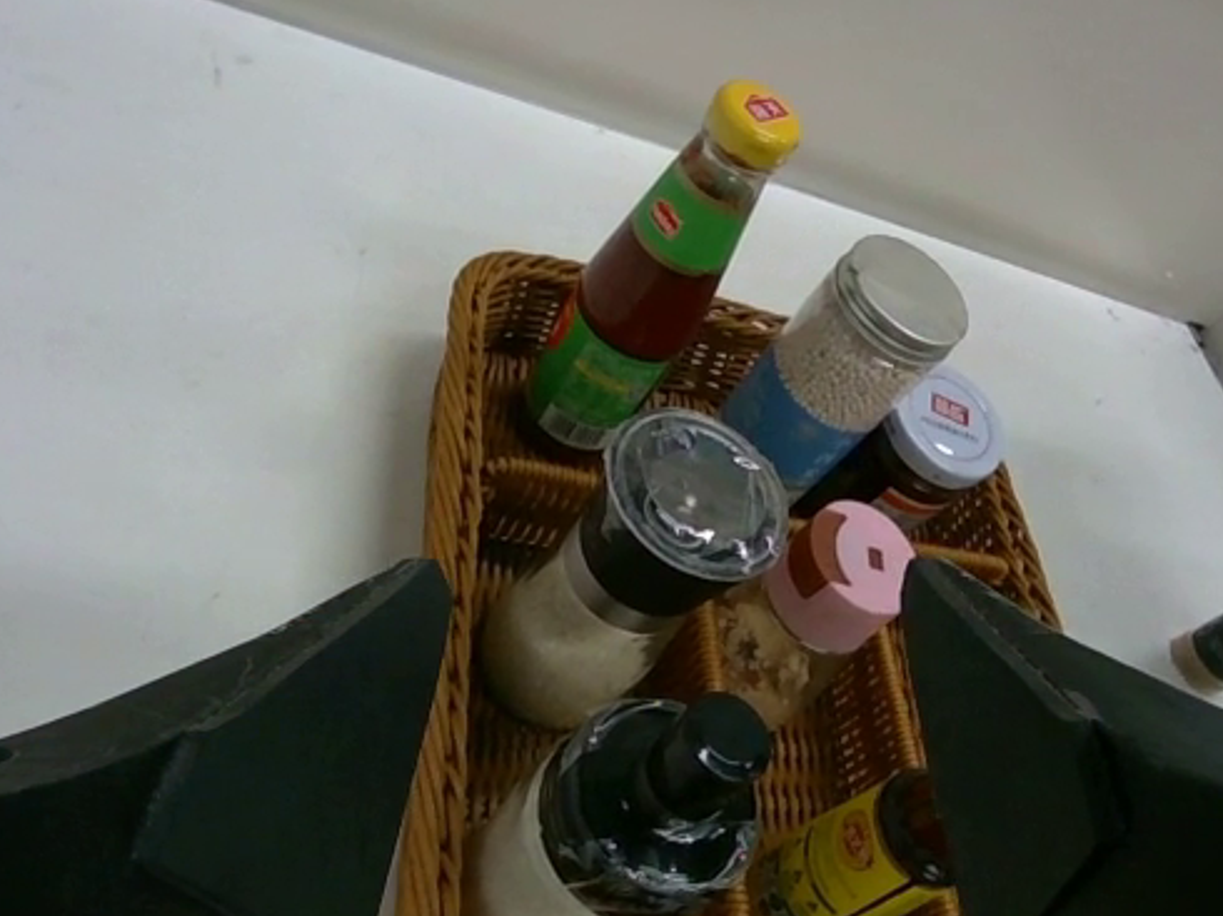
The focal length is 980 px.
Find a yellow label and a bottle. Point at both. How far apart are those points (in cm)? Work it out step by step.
Yellow label: at (827, 884), depth ≈ 31.9 cm
Bottle: at (632, 310), depth ≈ 38.0 cm
Difference in the image plane ≈ 21.0 cm
Depth difference = 38.0 - 31.9 = 6.1 cm
Total distance = sqrt(difference in the image plane^2 + depth difference^2) = sqrt(21.0^2 + 6.1^2) = 21.9 cm
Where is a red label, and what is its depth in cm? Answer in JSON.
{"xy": [764, 108], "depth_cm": 33.3}
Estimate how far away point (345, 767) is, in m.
0.109
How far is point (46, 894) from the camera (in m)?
0.061
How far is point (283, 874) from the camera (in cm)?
9.3
